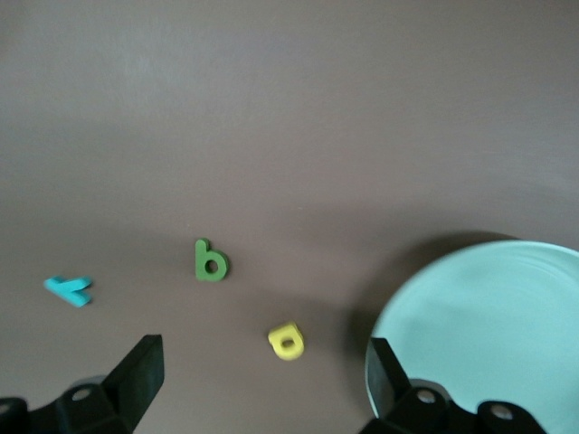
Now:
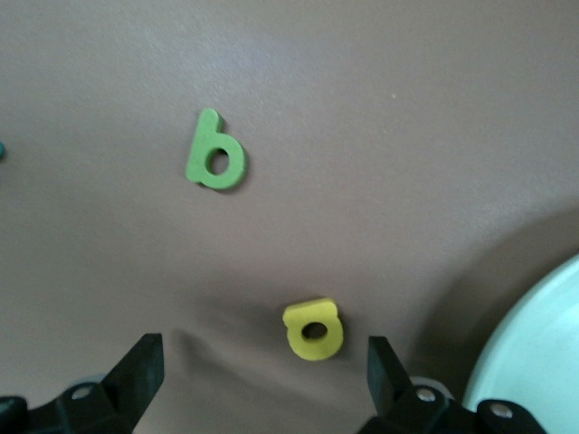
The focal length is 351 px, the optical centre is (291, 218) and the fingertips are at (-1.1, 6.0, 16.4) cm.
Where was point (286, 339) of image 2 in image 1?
[273, 349]
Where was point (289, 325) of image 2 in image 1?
[272, 342]
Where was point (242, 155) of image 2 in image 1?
[224, 261]
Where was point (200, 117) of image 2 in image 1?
[196, 245]
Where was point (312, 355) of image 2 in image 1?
[288, 357]
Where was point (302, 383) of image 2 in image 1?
[287, 372]
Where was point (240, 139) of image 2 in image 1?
[221, 250]
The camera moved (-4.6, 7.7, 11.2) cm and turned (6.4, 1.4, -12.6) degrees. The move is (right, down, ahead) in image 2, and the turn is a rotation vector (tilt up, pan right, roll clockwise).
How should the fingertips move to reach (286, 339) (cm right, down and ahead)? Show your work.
Match in image 1: (273, 349)
Lens distortion: small
With the camera's turn undone = (273, 349) rotated by (-6.4, -1.4, 12.6) degrees = (229, 387)
Parallax in x = 229 - 286 = -57 px
Pixels from centre = 229 - 291 = -62 px
Depth = (focal length * move right - pixels from centre * move ahead) / parallax = (351 * (-4.6) - (-62) * 11.2) / (-57) = (-1614.6 - (-694.4)) / (-57) = -920.2 / (-57) = 16.1 cm
Right of the camera = (x - centre x) * depth / focal length = (286 - 291) * 16.1 / 351 = -0.2 cm
Down from the camera = (y - centre y) * depth / focal length = (339 - 218) * 16.1 / 351 = 5.6 cm
From the fingertips = (right, down, depth) - fingertips = (-0.2, 5.6, 16.1) - (-1.1, 6.0, 16.4) = (0.9, -0.4, -0.3) cm
Is that point where the fingertips would close? yes
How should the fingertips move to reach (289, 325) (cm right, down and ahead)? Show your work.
Match in image 1: (272, 342)
Lens distortion: small
With the camera's turn undone = (272, 342) rotated by (-6.4, -1.4, 12.6) degrees = (230, 380)
Parallax in x = 230 - 289 = -59 px
Pixels from centre = 230 - 291 = -61 px
Depth = (focal length * move right - pixels from centre * move ahead) / parallax = (351 * (-4.6) - (-61) * 11.2) / (-59) = (-1614.6 - (-683.2)) / (-59) = -931.4 / (-59) = 15.8 cm
Right of the camera = (x - centre x) * depth / focal length = (289 - 291) * 15.8 / 351 = -0.1 cm
Down from the camera = (y - centre y) * depth / focal length = (325 - 218) * 15.8 / 351 = 4.8 cm
From the fingertips = (right, down, depth) - fingertips = (-0.1, 4.8, 15.8) - (-1.1, 6.0, 16.4) = (1.0, -1.2, -0.6) cm
Is that point where the fingertips would close? maybe
